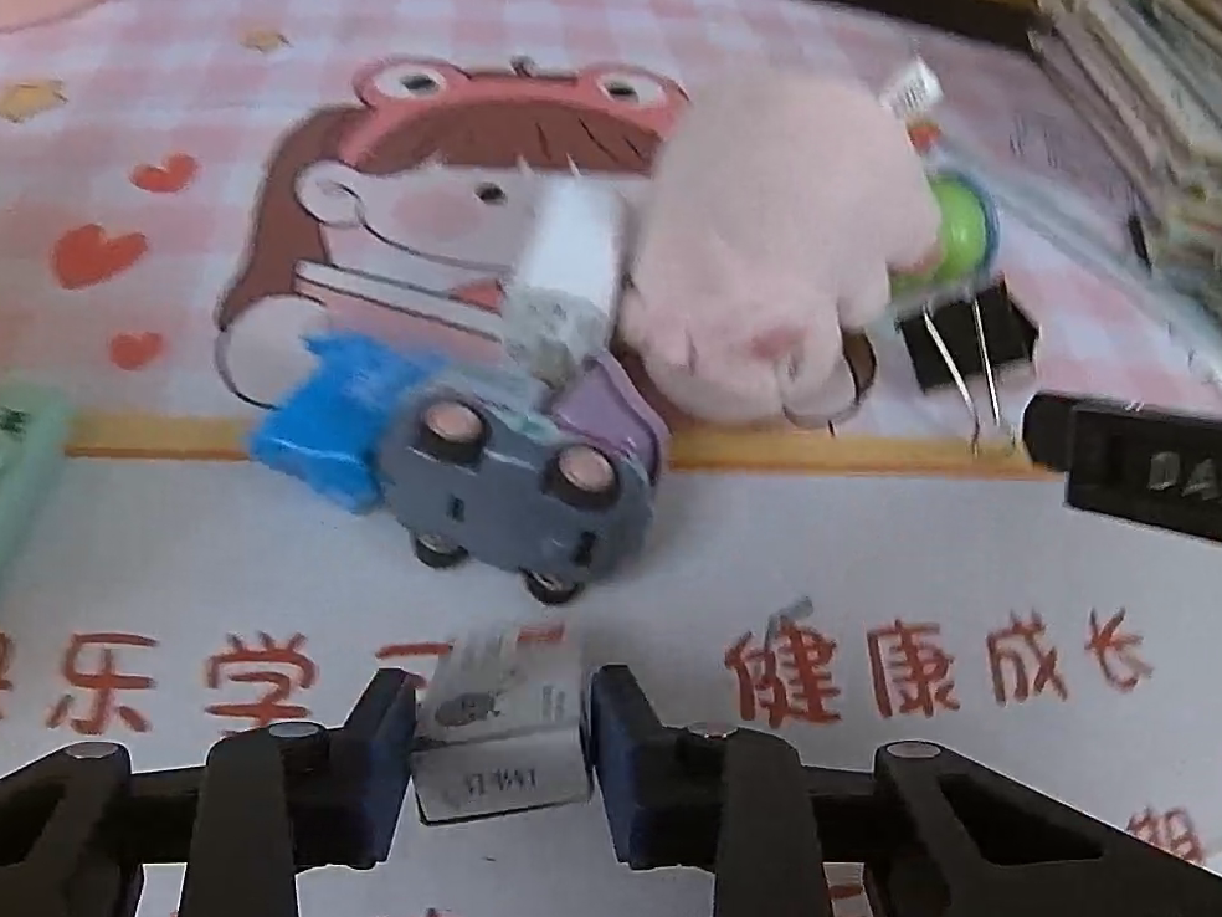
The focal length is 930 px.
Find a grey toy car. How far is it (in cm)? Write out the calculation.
Location: (532, 490)
Opposite edges: (384, 493), (655, 478)
Span in pixels = √((655 - 384)² + (493 - 478)²) = 271 px
Physical span ≈ 6.4 cm
Distance = focal length · physical span / span in pixels = 930 · 6.4 / 271 = 22.0 cm
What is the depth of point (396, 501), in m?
0.222
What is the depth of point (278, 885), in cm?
7.0
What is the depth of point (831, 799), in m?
0.092
